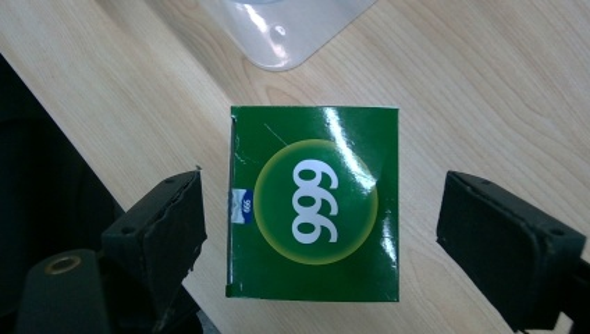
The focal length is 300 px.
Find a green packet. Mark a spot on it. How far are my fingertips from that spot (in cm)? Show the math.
Where the fingertips would meet: at (318, 184), depth ≈ 11.2 cm
Green packet: at (313, 240), depth ≈ 12.8 cm
Forward = object depth - fingertip depth = 12.8 - 11.2 = 1.6 cm
Right of the fingertips ≈ -0.1 cm
Down from the fingertips ≈ 2.5 cm
Straight-line distance = √(forward² + right² + down²) = √(1.6² + (-0.1)² + 2.5²) = 3.0 cm
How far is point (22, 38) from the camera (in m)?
0.222
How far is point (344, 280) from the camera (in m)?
0.127
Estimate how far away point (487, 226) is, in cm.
7.6
